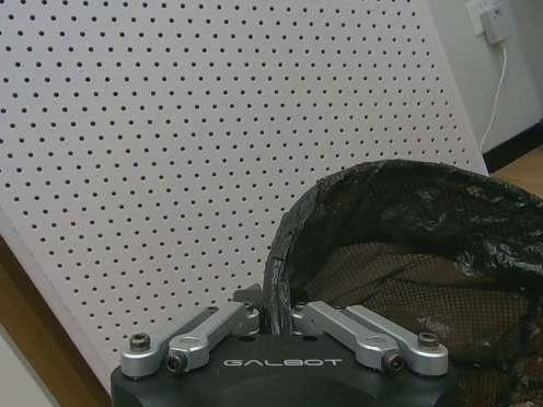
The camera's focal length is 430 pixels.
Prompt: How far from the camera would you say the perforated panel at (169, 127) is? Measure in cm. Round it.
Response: 44 centimetres

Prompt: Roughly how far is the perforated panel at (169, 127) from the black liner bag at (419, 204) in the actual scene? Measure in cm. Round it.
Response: 26 centimetres

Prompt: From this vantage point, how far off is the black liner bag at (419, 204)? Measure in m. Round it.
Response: 0.29 metres

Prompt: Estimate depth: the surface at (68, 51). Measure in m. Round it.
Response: 0.40 metres

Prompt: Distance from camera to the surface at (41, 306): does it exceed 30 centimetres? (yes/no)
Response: yes

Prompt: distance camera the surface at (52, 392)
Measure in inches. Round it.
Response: 19 inches

